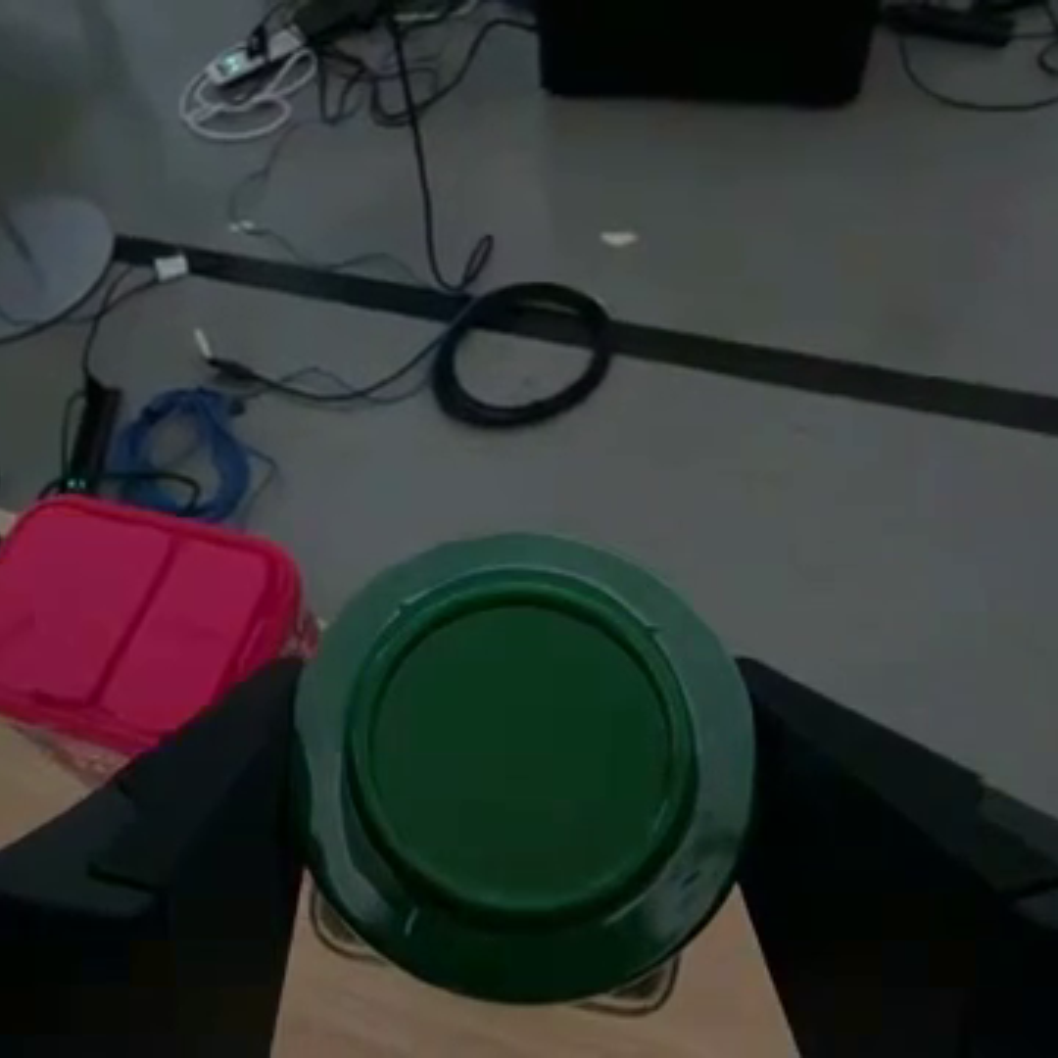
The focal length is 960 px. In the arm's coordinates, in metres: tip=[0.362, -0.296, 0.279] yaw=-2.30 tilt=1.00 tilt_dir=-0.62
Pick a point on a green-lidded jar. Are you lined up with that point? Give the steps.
Green-lidded jar: at (521, 747)
Spot straight below the gripper: (513, 697)
Offset right in the image ≈ 0.001 m
Offset up in the image ≈ -0.015 m
Image right, in the arm's axes = (cos(yaw), sin(yaw)) = (cos(-2.30), sin(-2.30)) = (-0.666, -0.746)
Image up, in the arm's axes = (-sin(yaw), cos(yaw)) = (0.746, -0.666)
Move = offset right × image right + offset up × image up = 0.001 × (-0.666, -0.746) + (-0.015) × (0.746, -0.666) = (-0.012, 0.009) m
Goal = tip + move = (0.362, -0.296) + (-0.012, 0.009) = (0.350, -0.287) m
Distance to move = √((-0.012)² + 0.009²) = 0.015 m
Lined up (within 0.02 m)? 0.015 < 0.02, so yes
